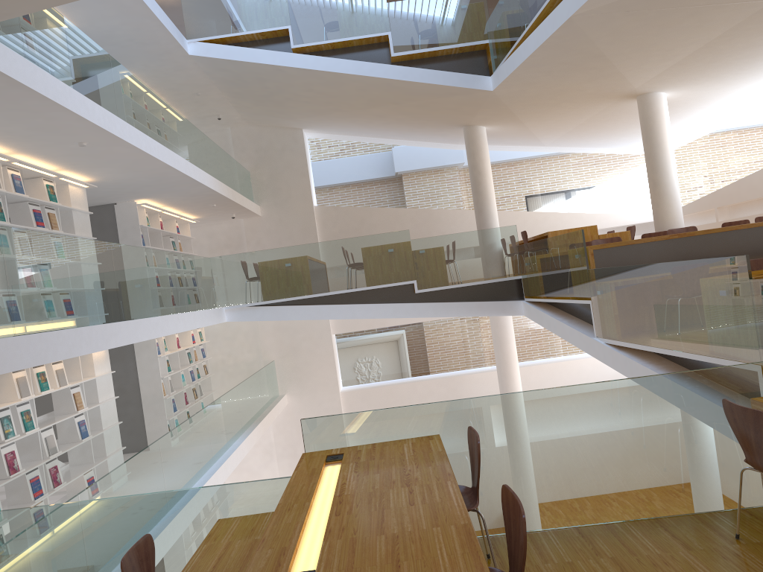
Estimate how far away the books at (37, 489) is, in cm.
645.2
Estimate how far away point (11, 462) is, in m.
6.090
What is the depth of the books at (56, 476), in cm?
682.0
